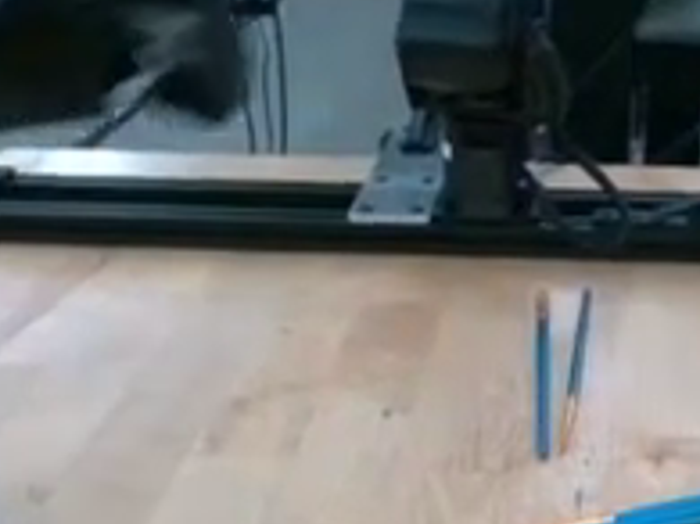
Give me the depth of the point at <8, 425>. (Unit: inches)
22.4 in
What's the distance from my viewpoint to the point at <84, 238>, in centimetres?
76.6 cm
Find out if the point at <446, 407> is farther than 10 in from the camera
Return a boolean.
true
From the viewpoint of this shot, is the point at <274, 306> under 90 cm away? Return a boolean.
true
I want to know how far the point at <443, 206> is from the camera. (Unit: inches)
29.1 in
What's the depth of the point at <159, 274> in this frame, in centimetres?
71.9 cm
